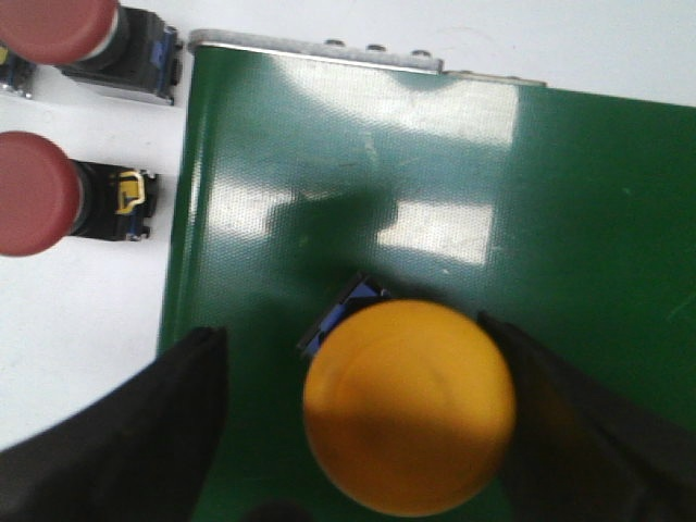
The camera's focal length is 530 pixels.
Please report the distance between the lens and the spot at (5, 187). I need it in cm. 16.1cm or so.
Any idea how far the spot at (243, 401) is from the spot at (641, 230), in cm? Roughly 13.6cm in a straight line.
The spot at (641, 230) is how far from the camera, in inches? That's 6.6in.
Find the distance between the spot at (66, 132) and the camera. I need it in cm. Estimated at 23.5cm.
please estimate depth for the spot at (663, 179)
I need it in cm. It's 16.7cm away.
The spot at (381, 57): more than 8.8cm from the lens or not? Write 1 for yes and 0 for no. 1
